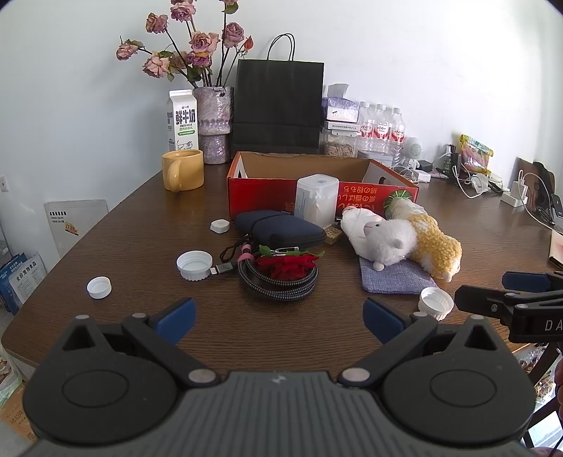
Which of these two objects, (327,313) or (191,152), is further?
(191,152)

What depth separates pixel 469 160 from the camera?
32.74 inches

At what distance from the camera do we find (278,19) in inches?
25.11

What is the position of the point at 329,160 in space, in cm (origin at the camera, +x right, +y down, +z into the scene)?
(11.8, -17.6, 59.8)

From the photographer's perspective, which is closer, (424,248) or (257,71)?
(424,248)

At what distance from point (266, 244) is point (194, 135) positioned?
536 mm

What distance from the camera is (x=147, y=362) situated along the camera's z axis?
58 millimetres

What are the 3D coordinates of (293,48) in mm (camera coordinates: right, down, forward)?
(44, -584, 673)

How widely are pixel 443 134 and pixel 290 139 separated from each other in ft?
2.067

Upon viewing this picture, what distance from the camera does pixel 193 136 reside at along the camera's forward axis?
67.6cm

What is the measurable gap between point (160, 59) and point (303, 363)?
0.710m

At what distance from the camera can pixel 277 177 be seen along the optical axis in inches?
24.05

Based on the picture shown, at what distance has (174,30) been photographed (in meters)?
0.629

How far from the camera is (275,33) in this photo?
66.4cm

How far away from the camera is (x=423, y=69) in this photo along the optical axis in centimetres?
71.2

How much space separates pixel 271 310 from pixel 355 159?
0.478 meters

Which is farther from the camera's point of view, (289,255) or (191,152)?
(191,152)
